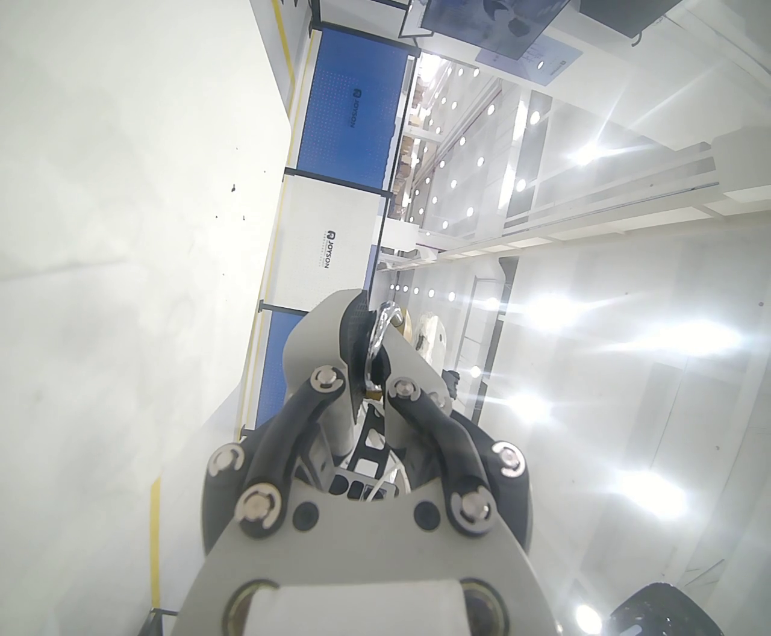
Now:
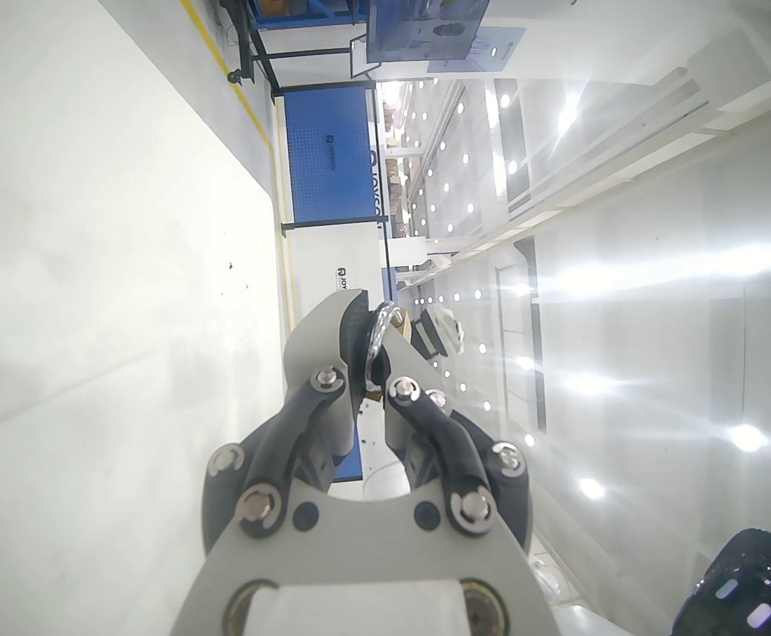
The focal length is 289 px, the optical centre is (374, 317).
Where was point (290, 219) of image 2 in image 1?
[293, 164]
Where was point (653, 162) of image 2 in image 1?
[649, 223]
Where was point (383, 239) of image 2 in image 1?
[381, 216]
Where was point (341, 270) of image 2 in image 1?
[330, 233]
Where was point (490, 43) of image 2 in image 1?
[544, 54]
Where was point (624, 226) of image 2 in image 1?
[603, 273]
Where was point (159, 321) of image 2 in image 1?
[144, 223]
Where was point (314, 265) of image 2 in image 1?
[303, 219]
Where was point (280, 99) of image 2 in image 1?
[318, 33]
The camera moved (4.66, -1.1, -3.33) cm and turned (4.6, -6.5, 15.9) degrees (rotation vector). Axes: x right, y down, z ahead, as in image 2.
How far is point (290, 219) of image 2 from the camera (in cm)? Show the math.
Same point in image 1: (293, 164)
Lens distortion: small
Without the rotation = (293, 164) rotated by (-4.6, 6.5, -15.9) degrees = (296, 218)
Parallax in x = 296 - 290 = 6 px, too small to triangulate
Depth by eye ≈ 323.8 cm
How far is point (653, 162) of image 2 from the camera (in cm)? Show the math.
Same point in image 1: (649, 223)
Lens distortion: too large to triangulate
Depth by eye ≈ 242.1 cm
